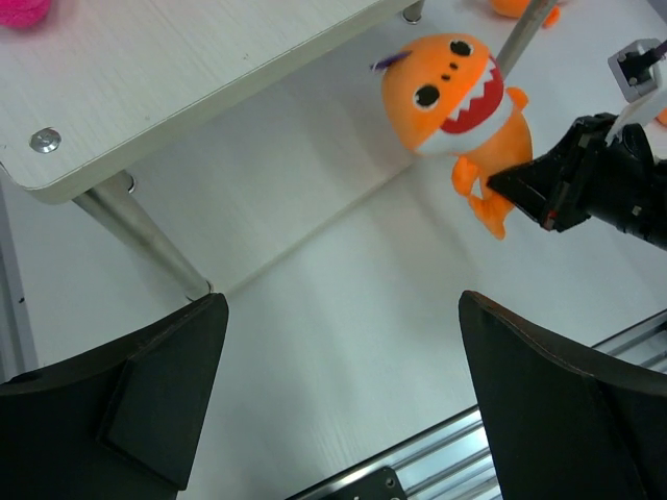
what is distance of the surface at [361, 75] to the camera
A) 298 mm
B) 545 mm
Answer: B
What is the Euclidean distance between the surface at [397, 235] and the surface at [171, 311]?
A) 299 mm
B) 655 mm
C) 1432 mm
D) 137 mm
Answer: A
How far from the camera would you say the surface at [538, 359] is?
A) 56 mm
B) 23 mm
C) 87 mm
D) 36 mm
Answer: C
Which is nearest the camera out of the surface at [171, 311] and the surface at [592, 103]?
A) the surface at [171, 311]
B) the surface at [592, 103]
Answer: A
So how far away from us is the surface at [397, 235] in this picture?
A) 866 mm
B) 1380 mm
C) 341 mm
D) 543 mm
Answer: D
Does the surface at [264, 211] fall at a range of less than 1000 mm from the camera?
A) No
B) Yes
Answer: B
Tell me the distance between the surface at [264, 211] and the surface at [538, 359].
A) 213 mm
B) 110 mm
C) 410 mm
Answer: C
